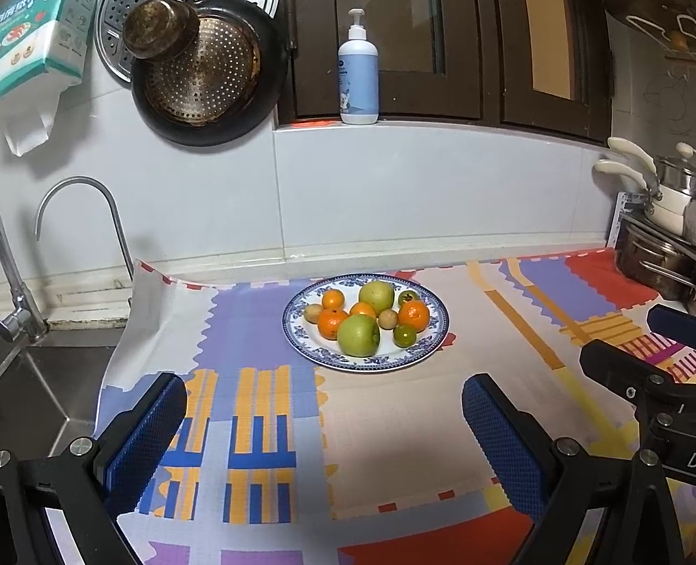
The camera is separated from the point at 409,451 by 27.1cm.
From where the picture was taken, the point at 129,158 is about 40.8cm away.
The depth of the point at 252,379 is 35.4cm.
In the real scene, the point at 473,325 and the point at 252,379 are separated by 29.6cm, point to point.
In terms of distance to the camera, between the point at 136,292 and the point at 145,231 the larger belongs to the point at 145,231.
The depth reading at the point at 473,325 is 43.8cm.
